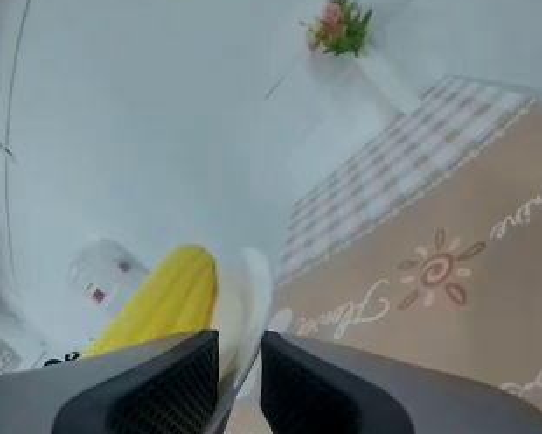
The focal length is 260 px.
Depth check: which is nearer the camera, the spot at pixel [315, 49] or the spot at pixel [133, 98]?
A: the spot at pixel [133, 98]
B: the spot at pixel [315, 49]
B
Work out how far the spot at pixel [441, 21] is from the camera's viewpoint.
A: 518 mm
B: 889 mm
A
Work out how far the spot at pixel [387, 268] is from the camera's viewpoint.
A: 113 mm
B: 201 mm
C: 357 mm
C
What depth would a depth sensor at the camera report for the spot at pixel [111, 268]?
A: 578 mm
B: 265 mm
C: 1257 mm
C
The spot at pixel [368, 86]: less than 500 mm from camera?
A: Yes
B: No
B
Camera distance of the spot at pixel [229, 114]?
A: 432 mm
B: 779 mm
B
